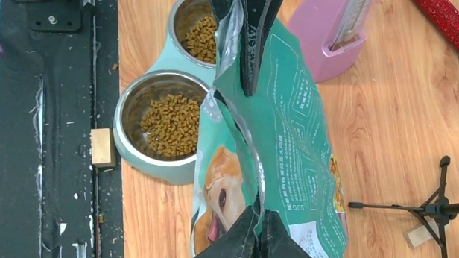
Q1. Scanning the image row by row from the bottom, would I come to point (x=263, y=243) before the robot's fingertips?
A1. yes

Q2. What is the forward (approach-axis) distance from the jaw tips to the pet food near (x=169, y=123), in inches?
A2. ~10.3 in

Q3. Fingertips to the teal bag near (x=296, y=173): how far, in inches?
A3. ~2.8 in

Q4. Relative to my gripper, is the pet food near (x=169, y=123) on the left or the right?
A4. left

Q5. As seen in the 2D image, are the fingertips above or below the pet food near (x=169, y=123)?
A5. below

